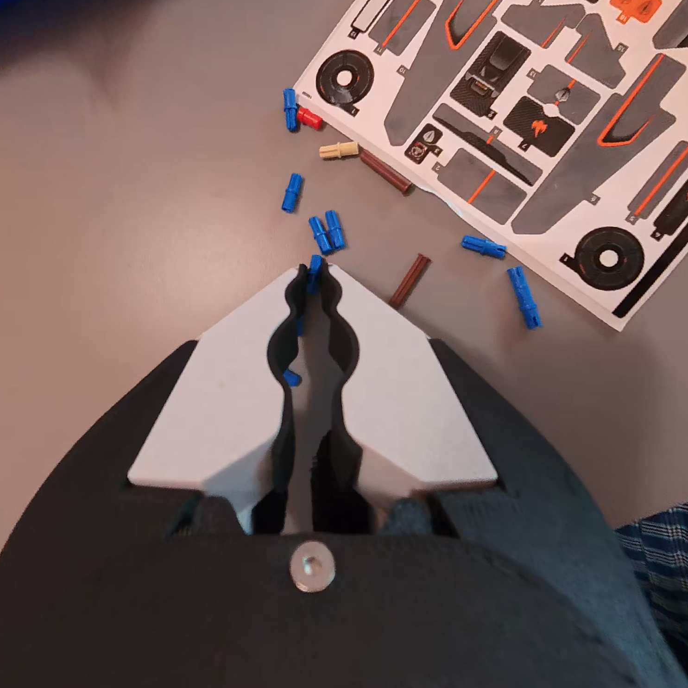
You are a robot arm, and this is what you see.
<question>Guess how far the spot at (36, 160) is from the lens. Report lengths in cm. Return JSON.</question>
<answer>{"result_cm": 15.4}</answer>
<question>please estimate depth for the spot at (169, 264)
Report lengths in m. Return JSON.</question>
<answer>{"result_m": 0.156}</answer>
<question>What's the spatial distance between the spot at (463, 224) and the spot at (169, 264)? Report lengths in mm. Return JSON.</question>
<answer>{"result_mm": 125}</answer>
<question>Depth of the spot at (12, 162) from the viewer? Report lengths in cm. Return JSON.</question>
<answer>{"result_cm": 15.5}</answer>
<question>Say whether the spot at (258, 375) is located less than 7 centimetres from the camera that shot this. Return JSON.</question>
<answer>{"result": false}</answer>
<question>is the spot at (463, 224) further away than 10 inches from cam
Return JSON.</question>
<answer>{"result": false}</answer>
